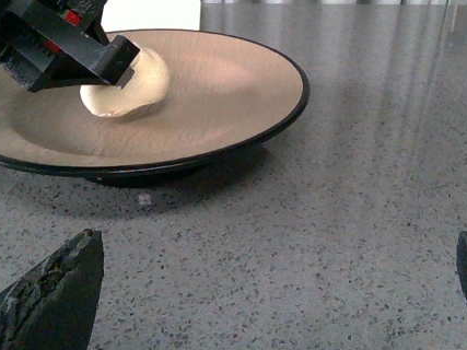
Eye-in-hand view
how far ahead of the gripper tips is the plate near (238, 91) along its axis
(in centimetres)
21.9 centimeters.
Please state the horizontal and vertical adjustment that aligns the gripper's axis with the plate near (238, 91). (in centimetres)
Go 0.6 centimeters to the left and 5.6 centimeters down.
